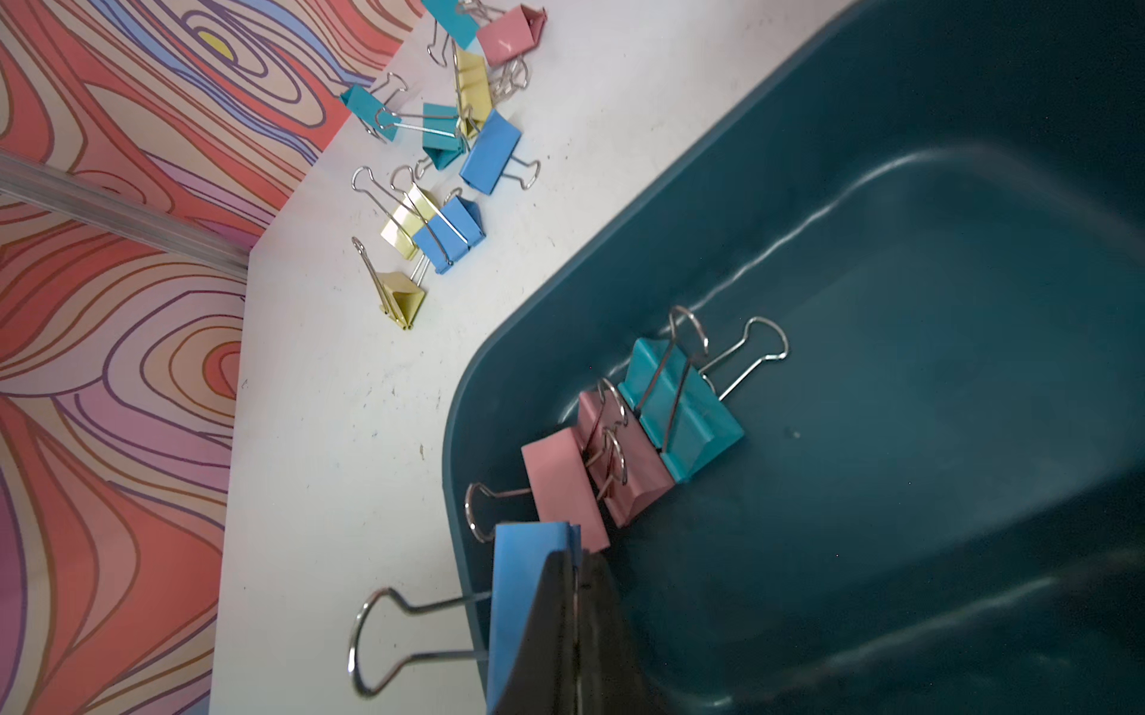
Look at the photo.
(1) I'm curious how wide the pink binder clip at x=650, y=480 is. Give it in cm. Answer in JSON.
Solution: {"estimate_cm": 3.0}
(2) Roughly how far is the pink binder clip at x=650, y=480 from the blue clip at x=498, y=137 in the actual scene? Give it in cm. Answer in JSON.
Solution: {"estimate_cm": 25.1}
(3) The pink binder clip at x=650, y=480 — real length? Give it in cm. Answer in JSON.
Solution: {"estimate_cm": 5.4}
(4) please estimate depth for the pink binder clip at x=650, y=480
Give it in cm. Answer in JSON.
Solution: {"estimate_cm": 15.9}
